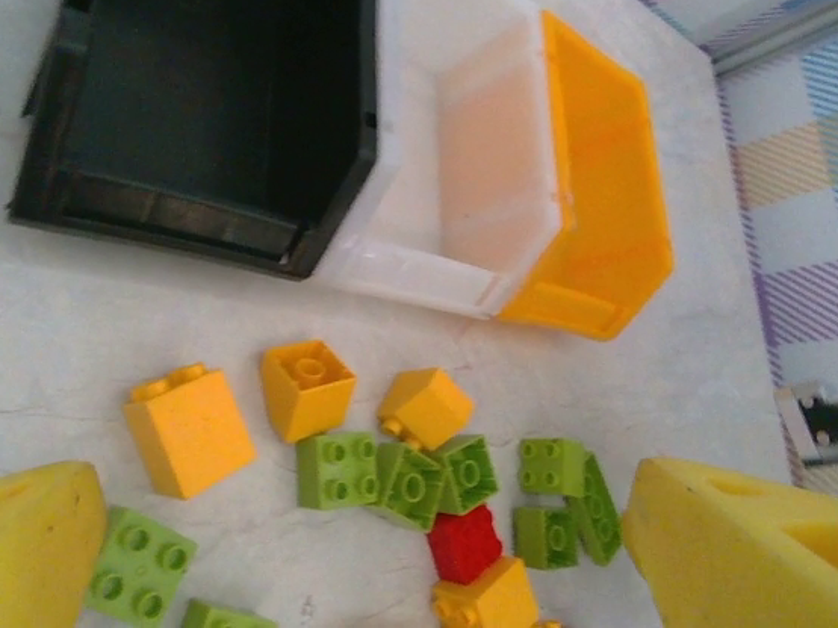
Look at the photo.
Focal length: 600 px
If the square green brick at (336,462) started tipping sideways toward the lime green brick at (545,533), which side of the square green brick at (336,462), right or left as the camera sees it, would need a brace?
Right.
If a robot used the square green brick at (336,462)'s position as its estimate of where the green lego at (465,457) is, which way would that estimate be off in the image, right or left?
Left.
